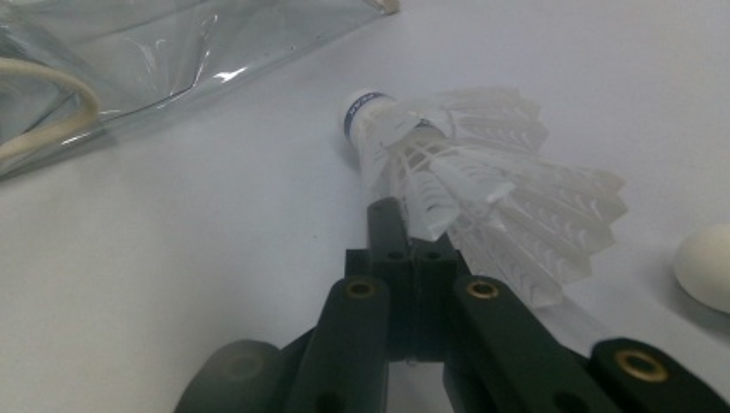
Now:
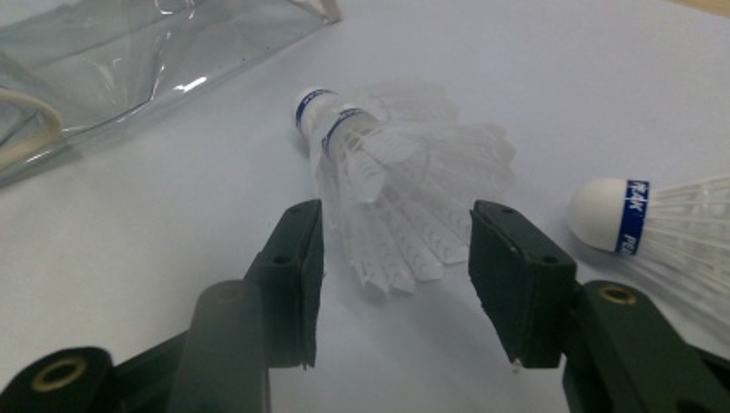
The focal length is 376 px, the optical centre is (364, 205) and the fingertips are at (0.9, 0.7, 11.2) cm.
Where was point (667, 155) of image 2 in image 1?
out of view
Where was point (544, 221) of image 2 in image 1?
[635, 265]
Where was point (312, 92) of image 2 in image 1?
[366, 94]
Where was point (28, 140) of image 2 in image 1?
[64, 121]
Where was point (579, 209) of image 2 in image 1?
[696, 258]
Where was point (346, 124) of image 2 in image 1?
[410, 137]
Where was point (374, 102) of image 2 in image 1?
[442, 114]
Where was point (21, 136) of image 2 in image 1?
[57, 117]
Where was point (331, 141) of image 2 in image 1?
[387, 154]
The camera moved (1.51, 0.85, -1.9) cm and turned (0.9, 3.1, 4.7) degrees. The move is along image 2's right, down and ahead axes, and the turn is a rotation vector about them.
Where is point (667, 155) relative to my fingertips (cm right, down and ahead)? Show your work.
Same point in image 1: out of view, so can't triangulate
Depth by eye ≈ 16.0 cm
Right of the camera = (x - centre x) × depth / focal length = (667 - 364) × 16.0 / 376 = 12.9 cm
Down from the camera = (y - centre y) × depth / focal length = (155 - 205) × 16.0 / 376 = -2.1 cm
Offset = (right, down, depth) - fingertips = (12.9, -2.1, 16.0) - (0.9, 0.7, 11.2) = (12.0, -2.8, 4.8) cm
Between the fingers? no
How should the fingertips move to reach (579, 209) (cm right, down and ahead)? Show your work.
Same point in image 1: (696, 258)
Lens distortion: small
With the camera's turn undone = (696, 258) rotated by (-0.9, -3.1, -4.7) degrees = (665, 236)
Parallax in x = 665 - 579 = 86 px
Pixels from centre = 665 - 364 = 301 px
Depth = (focal length × move right - pixels from centre × move ahead) / parallax = (376 × 1.51 - 301 × (-1.9)) / 86 = (567.76 - (-571.9)) / 86 = 1139.66 / 86 = 13.3 cm
Right of the camera = (x - centre x) × depth / focal length = (579 - 364) × 13.3 / 376 = 7.6 cm
Down from the camera = (y - centre y) × depth / focal length = (209 - 205) × 13.3 / 376 = 0.1 cm
Offset = (right, down, depth) - fingertips = (7.6, 0.1, 13.3) - (0.9, 0.7, 11.2) = (6.7, -0.6, 2.1) cm
Between the fingers? no
